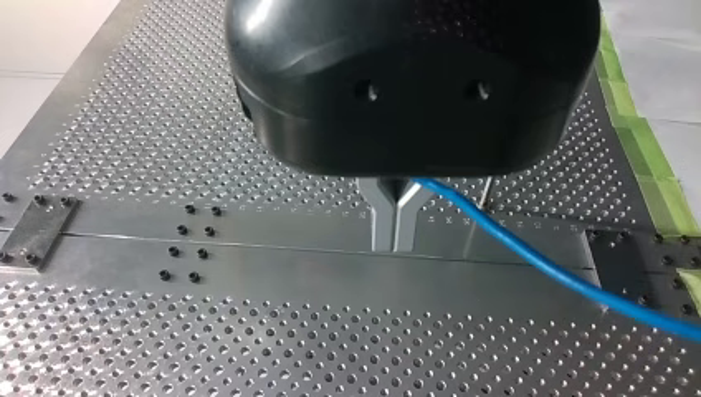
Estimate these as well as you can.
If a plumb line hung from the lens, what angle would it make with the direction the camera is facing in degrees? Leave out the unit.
43

